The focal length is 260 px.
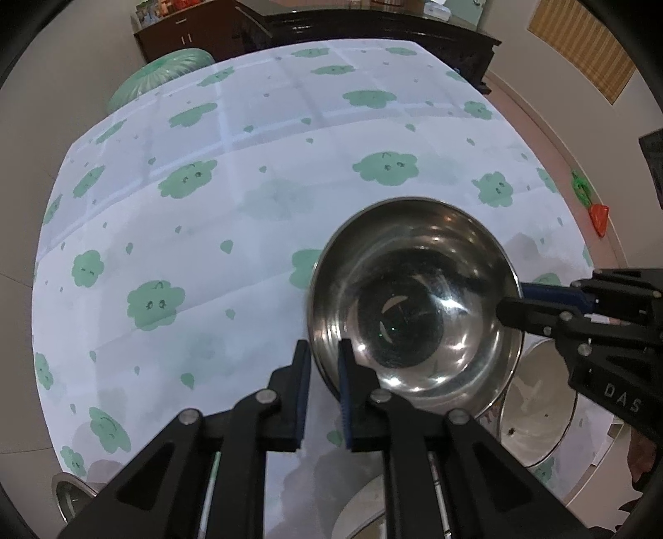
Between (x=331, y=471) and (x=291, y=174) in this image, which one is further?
(x=291, y=174)

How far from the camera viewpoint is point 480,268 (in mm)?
143

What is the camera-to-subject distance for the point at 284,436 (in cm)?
6.5

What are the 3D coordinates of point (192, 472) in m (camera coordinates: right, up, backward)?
(-0.036, -0.051, -0.047)

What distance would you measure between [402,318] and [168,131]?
0.348m

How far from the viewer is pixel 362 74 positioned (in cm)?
27.8

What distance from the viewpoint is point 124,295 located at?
184 millimetres

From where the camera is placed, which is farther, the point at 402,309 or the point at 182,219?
the point at 182,219

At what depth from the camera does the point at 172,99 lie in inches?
10.52

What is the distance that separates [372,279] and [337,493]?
16.8 centimetres

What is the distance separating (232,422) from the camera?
0.211 feet

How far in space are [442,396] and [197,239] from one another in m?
0.225

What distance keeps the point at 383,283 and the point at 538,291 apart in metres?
0.102

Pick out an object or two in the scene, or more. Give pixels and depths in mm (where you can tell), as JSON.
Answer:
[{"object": "large steel bowl", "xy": [414, 307], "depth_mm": 162}, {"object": "smaller steel dish", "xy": [70, 498]}]

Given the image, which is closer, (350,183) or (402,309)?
(402,309)

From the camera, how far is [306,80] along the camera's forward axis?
26.9 cm

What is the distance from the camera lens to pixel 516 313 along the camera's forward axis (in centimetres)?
11.2

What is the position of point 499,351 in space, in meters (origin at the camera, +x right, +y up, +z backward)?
(0.110, -0.043, -0.128)
